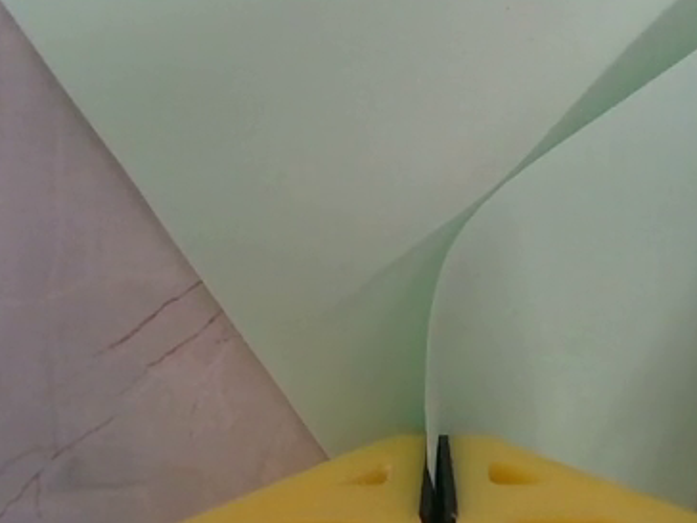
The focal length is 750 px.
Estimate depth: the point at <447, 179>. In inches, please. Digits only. 3.5
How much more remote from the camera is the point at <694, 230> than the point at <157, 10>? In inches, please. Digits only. 0.8
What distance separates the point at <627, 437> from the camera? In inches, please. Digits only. 4.1
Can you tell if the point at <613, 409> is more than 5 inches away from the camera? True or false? false
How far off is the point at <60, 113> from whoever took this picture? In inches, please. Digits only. 3.1
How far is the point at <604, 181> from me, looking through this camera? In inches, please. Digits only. 3.7
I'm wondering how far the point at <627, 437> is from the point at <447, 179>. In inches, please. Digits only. 1.8
